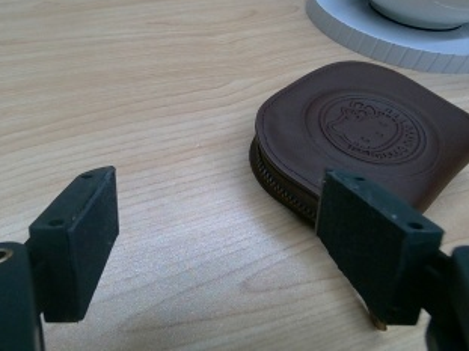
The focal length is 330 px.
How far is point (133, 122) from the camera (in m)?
0.194
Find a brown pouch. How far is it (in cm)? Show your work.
Position in the image: (355, 121)
Edge pixels: (272, 97), (436, 195)
Apparent size = sqrt((436 - 272)^2 + (195 - 97)^2) = 191 px
Real size: about 8.6 cm
Depth = focal length * real size / apparent size = 330 * 8.6 / 191 = 14.9 cm
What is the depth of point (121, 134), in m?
0.187
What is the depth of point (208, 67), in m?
0.234
